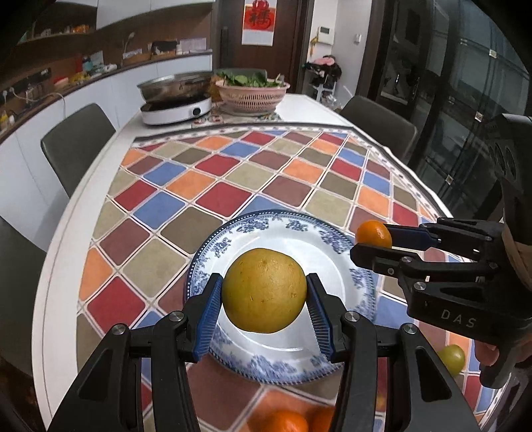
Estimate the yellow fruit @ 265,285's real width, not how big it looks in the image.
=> ~4.4 cm
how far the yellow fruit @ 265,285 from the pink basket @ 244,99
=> ~59.1 cm
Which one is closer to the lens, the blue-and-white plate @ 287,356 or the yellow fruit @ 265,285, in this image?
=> the yellow fruit
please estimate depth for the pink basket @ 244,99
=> ~52.3 cm
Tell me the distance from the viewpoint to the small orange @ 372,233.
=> ~14.0 cm
